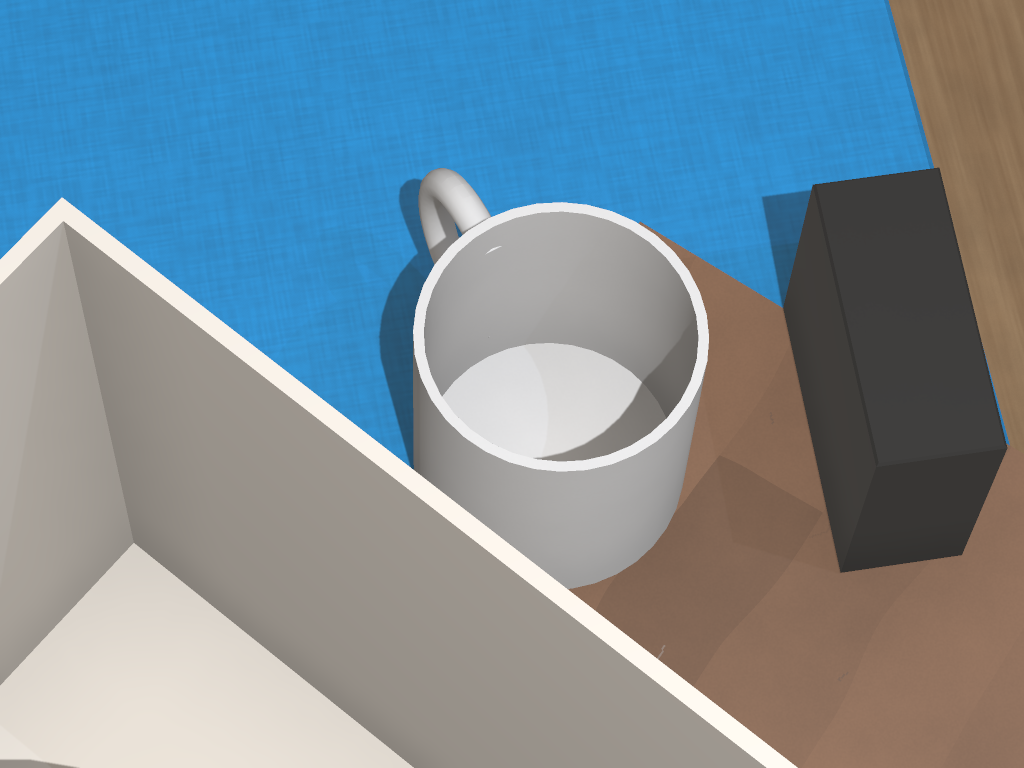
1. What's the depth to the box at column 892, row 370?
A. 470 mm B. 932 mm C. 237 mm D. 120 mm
B.
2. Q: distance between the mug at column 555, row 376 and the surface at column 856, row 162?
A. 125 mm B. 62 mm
A.
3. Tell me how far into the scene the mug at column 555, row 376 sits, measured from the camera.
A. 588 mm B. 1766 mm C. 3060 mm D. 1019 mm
D.
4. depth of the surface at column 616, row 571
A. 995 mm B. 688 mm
A.
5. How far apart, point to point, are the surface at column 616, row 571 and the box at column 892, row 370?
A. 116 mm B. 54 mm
A.
